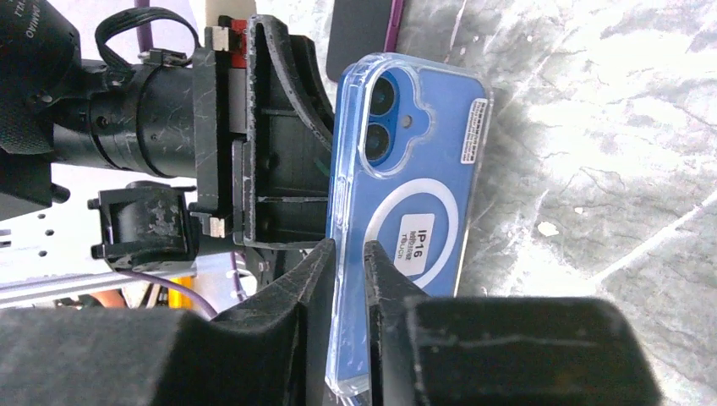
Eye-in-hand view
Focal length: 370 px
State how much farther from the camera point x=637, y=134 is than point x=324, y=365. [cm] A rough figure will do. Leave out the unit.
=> 2
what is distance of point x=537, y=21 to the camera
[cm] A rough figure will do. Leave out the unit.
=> 15
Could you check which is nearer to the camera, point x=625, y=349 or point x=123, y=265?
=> point x=625, y=349
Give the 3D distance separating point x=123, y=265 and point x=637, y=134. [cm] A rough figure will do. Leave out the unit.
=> 40
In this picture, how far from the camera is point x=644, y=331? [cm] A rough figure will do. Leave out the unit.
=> 13
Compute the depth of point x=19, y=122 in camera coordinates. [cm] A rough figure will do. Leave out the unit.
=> 15
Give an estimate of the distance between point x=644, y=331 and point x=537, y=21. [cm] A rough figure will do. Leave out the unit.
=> 13
